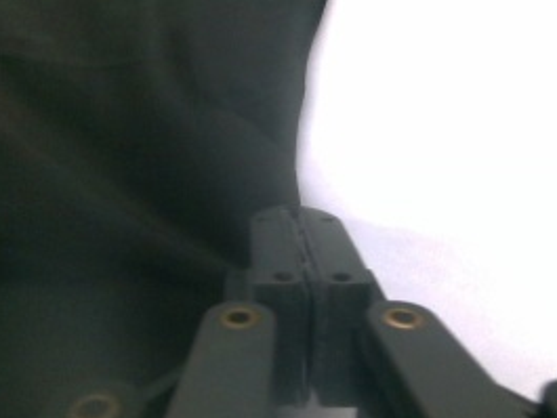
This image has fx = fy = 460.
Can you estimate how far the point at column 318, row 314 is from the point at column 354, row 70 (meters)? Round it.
0.13 meters.

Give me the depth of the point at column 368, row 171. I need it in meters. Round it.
0.15 meters.

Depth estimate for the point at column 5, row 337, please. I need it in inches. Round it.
5 inches.

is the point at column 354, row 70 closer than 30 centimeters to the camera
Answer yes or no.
Yes.

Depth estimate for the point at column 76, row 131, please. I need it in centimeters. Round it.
16 centimeters.

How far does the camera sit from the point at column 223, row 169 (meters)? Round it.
0.14 meters.

